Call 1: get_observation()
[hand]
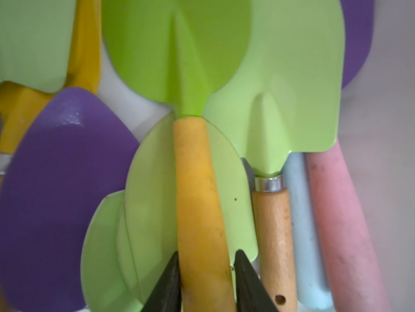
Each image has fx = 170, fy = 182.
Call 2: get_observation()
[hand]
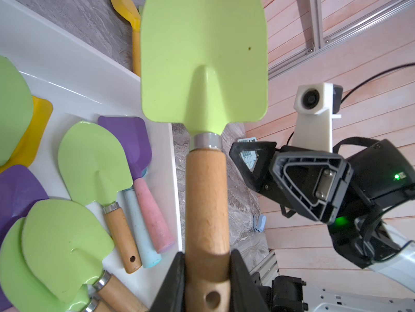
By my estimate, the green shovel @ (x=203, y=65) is 8.8 centimeters from the camera.
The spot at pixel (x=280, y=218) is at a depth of 72.6 centimeters.
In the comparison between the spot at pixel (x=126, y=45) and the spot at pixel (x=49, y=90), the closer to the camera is the spot at pixel (x=49, y=90).
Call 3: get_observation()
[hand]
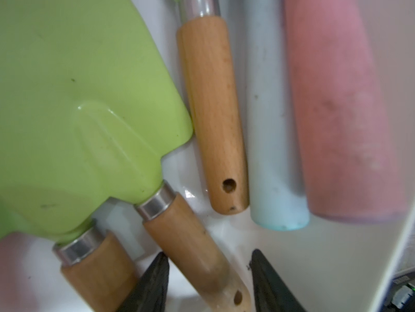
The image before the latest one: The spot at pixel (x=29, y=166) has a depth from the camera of 17.6 centimeters.
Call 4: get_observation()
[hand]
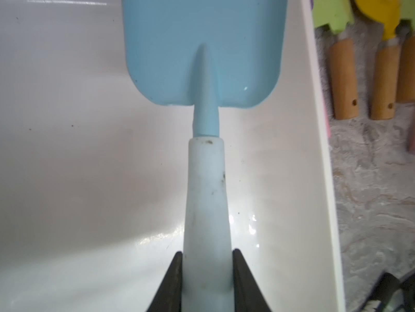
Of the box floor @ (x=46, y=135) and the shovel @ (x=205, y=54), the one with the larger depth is the box floor.
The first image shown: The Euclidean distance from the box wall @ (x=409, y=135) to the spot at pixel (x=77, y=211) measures 16.1 centimeters.
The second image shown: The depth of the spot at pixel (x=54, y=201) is 18.8 centimeters.
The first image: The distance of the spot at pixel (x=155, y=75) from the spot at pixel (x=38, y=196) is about 7.0 centimeters.
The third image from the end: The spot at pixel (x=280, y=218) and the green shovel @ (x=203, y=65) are 76.4 centimeters apart.
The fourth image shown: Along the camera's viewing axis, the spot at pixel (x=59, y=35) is 12.7 centimeters out.
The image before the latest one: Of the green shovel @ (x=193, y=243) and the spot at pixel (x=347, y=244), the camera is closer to the spot at pixel (x=347, y=244).
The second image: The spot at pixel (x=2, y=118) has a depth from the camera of 16.6 centimeters.
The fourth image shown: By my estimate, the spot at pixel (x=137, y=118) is 14.1 centimeters from the camera.
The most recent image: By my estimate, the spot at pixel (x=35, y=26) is 12.3 centimeters from the camera.
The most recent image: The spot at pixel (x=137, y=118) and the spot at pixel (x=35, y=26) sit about 8.6 centimeters from each other.
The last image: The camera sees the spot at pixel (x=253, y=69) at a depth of 9.4 centimeters.
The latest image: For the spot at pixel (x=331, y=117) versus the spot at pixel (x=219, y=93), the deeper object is the spot at pixel (x=331, y=117).
